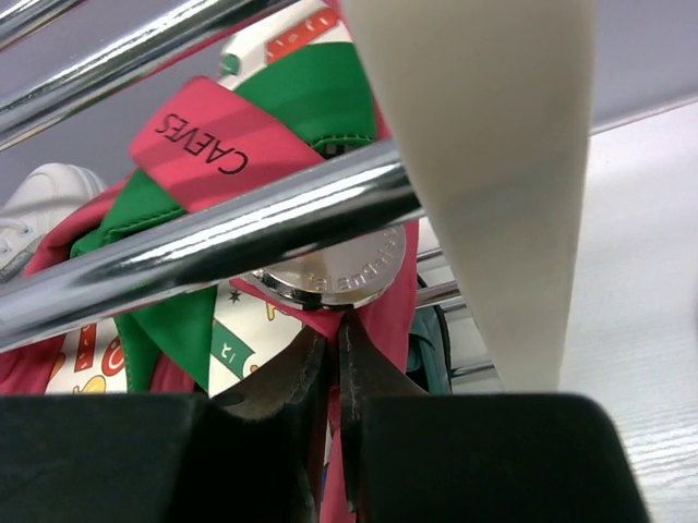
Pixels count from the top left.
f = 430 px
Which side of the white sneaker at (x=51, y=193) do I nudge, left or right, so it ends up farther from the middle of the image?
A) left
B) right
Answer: B) right
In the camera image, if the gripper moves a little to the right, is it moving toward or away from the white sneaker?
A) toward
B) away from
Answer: B) away from
